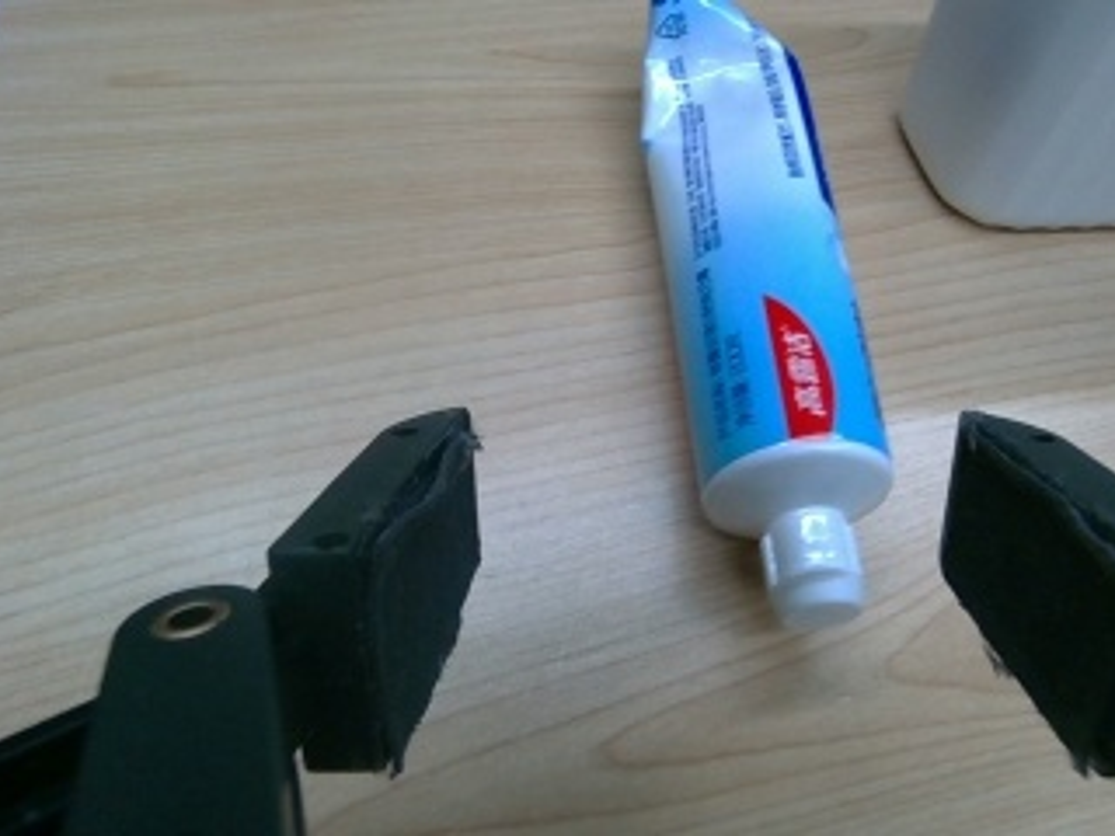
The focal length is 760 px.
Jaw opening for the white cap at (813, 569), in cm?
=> 1.8 centimetres.
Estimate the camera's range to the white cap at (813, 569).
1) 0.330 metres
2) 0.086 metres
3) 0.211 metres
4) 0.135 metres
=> 4
